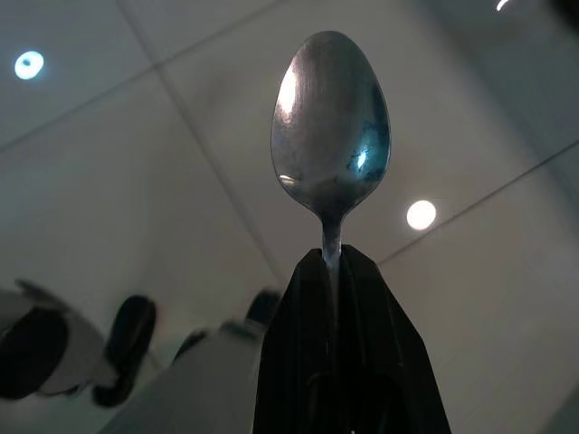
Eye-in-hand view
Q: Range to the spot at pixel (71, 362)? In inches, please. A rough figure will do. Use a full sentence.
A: The distance between the lens and the spot at pixel (71, 362) is 16 inches.
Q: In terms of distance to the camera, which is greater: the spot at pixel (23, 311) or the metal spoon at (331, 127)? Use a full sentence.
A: Of the spot at pixel (23, 311) and the metal spoon at (331, 127), the more distant from the viewpoint is the spot at pixel (23, 311).
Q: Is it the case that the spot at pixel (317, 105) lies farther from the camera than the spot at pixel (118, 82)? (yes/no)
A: no
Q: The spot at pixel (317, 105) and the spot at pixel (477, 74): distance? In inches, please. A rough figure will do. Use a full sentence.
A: As the crow flies, the spot at pixel (317, 105) to the spot at pixel (477, 74) is 36 inches.
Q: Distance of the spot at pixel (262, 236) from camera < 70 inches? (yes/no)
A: yes
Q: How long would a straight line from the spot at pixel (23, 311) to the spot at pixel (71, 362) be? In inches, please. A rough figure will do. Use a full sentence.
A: The actual distance between the spot at pixel (23, 311) and the spot at pixel (71, 362) is close to 3 inches.
